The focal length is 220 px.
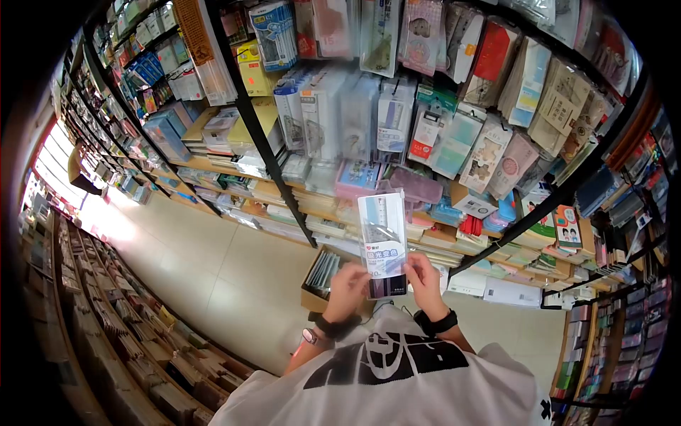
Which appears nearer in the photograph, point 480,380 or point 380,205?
point 480,380

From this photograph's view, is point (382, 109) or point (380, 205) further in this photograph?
point (382, 109)

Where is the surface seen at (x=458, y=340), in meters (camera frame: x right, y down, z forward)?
(0.200, 0.215, 0.333)

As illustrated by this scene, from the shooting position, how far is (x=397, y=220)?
0.379 meters

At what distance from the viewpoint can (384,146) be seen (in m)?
0.575

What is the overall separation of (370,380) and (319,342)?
178 millimetres

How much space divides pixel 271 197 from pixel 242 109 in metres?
0.556

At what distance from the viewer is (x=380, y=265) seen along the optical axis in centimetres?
40.5

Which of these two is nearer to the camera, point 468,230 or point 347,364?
point 347,364

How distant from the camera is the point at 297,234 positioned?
4.506 feet

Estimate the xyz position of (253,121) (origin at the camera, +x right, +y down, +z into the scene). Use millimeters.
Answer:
(-284, -298, 536)

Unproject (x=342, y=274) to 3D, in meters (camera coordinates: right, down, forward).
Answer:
(-0.017, 0.091, 0.400)

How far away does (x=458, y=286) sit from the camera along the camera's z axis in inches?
50.22

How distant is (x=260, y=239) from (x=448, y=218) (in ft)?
4.388

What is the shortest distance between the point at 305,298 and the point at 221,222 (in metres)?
1.007

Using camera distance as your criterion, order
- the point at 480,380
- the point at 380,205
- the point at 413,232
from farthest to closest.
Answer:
the point at 413,232
the point at 380,205
the point at 480,380

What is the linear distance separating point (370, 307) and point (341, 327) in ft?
2.978

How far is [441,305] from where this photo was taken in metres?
0.373

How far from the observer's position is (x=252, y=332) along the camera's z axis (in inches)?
45.15

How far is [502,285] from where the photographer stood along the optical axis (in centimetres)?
126.7

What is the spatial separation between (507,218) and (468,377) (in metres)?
0.616

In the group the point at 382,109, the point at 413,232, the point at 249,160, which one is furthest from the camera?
the point at 413,232

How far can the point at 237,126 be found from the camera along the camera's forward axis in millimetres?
675
